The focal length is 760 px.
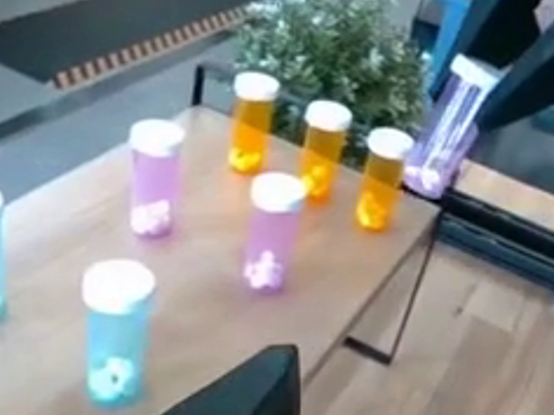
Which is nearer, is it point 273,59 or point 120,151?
point 120,151

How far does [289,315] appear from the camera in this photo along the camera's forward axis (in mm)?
395

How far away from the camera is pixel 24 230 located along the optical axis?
424 mm

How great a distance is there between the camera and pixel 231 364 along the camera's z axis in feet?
1.19

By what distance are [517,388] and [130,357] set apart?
371mm

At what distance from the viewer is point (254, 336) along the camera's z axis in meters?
0.38

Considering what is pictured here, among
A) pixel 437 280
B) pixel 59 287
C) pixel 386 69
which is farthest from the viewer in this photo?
pixel 437 280

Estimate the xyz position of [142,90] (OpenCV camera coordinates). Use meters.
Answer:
(-0.457, -0.406, 2.782)

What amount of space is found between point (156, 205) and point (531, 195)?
54.1 centimetres

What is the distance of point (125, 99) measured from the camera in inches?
106.59

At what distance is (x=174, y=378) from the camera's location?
35.0 centimetres

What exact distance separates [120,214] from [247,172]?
92 millimetres

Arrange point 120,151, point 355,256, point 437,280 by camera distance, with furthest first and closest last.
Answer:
point 437,280
point 120,151
point 355,256

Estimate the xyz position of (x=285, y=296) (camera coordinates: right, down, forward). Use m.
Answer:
(0.006, 0.048, 0.407)

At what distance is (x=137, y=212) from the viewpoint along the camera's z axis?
0.43 m

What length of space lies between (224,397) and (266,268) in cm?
31.8

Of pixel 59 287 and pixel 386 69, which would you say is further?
pixel 386 69

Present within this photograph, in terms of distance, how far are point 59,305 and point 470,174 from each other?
0.59m

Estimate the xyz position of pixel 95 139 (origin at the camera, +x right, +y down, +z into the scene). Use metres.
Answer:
(-0.546, -0.205, 2.458)

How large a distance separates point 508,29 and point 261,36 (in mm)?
299

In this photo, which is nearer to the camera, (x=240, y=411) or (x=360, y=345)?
(x=240, y=411)

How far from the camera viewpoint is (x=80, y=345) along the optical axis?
0.36 m

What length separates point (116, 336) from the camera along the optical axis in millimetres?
312
